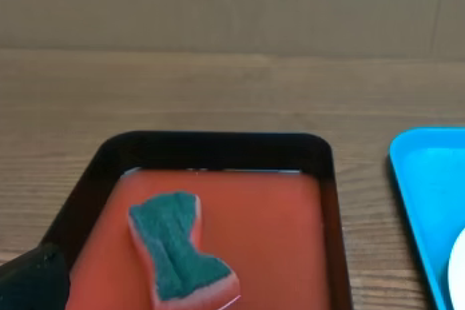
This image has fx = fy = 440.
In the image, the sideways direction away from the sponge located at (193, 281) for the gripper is right.
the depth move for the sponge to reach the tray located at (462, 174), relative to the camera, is farther
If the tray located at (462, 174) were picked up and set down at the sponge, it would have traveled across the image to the left.
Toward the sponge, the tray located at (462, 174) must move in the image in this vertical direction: down.
